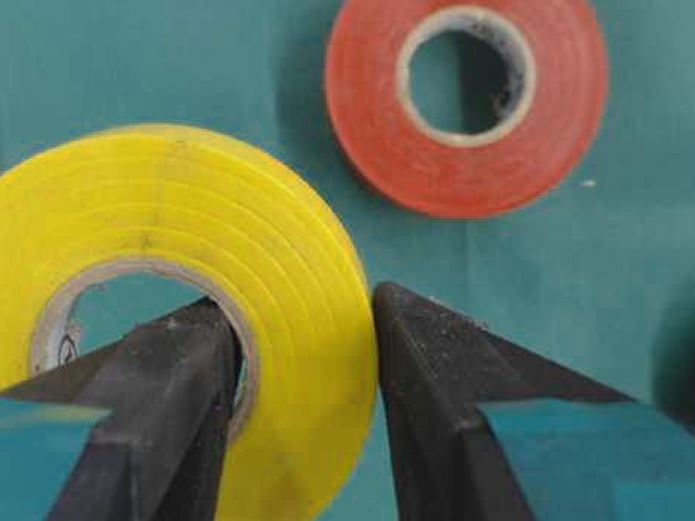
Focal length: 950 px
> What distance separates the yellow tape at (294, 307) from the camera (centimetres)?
Approx. 14.2 centimetres
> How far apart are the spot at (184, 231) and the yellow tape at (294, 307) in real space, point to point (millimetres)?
Approx. 20 millimetres
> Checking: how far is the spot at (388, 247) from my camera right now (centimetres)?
Approx. 28.1 centimetres
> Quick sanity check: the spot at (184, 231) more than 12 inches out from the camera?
No
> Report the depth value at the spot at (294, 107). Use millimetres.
Approx. 280 millimetres
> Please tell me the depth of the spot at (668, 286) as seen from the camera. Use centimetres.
Approx. 28.6 centimetres
